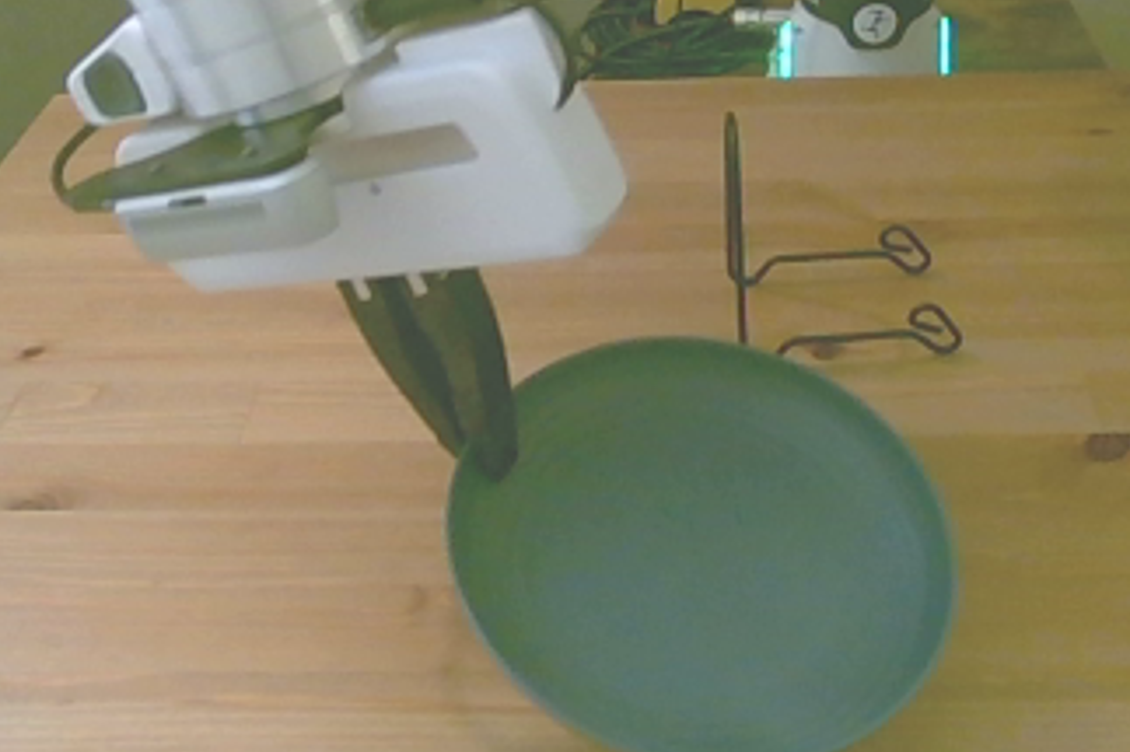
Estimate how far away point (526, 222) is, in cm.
44.2
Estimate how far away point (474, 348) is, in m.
0.505
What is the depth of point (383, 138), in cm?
45.6
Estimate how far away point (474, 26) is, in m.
0.427
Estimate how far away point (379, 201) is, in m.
0.467
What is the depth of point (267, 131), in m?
0.455
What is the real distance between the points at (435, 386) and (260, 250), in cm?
8.2
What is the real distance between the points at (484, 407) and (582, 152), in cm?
13.0
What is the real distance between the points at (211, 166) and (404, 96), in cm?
10.5
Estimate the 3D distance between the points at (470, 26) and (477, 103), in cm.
2.4
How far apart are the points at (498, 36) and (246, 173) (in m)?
0.130
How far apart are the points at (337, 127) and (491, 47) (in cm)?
7.7
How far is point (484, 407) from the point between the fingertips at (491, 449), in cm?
2.8
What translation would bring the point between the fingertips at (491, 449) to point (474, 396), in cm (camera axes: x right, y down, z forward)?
-0.3, -2.5, -2.7
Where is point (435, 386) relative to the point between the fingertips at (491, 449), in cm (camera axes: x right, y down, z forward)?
-1.8, -2.8, -2.1
